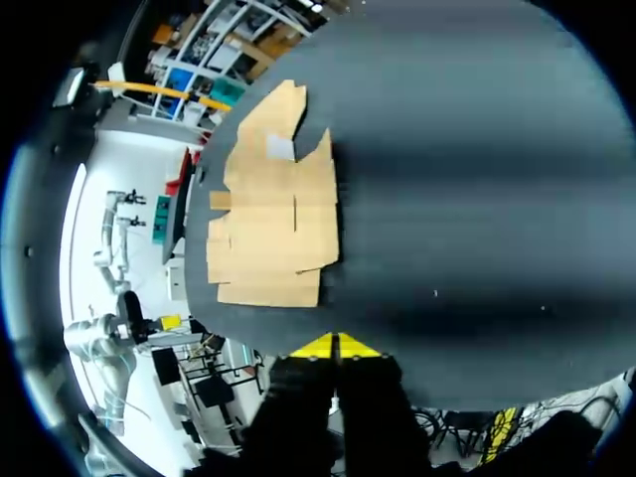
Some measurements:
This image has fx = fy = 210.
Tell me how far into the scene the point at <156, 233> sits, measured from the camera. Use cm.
Approx. 154.5 centimetres.
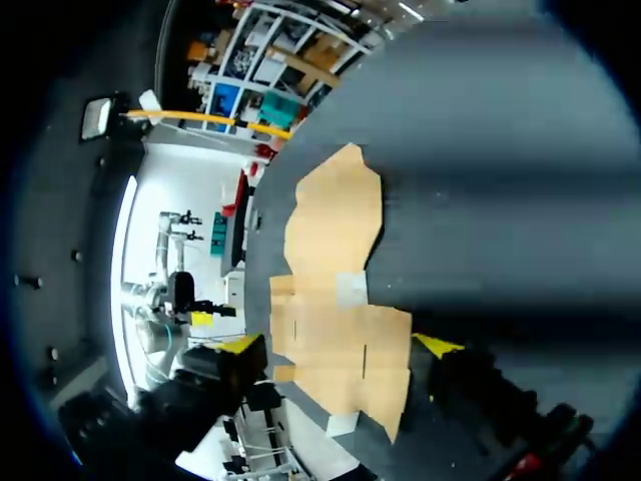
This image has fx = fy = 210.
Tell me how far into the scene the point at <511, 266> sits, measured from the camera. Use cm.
Approx. 11.1 centimetres.
